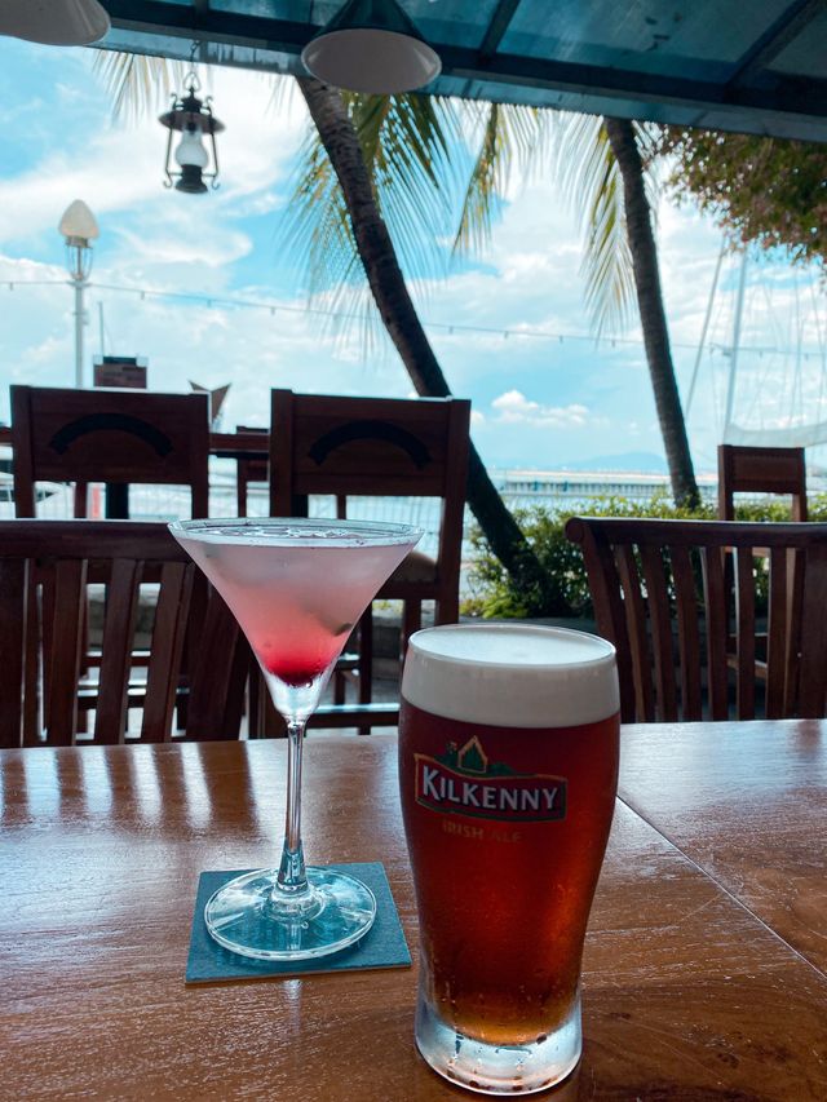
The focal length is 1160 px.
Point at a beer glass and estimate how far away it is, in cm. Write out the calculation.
Position in the image: (504, 841)
Edge pixels: (496, 1093), (512, 628)
Apparent size = sqrt((512 - 496)^2 + (1093 - 628)^2) = 465 px
True size ≈ 18.0 cm
Depth = focal length * true size / apparent size = 1160 * 18.0 / 465 = 44.9 cm
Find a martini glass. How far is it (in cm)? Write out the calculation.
Position in the image: (297, 664)
Edge pixels: (290, 959), (297, 521)
Apparent size = sqrt((297 - 290)^2 + (959 - 521)^2) = 438 px
True size ≈ 18.7 cm
Depth = focal length * true size / apparent size = 1160 * 18.7 / 438 = 49.5 cm
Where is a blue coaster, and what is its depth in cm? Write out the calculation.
Position in the image: (345, 960)
Edge pixels: (190, 947), (399, 926)
Apparent size = sqrt((399 - 190)^2 + (947 - 926)^2) = 210 px
True size ≈ 8.6 cm
Depth = focal length * true size / apparent size = 1160 * 8.6 / 210 = 47.5 cm
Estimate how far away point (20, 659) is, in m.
0.635
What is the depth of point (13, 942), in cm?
47.5
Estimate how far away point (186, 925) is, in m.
0.483
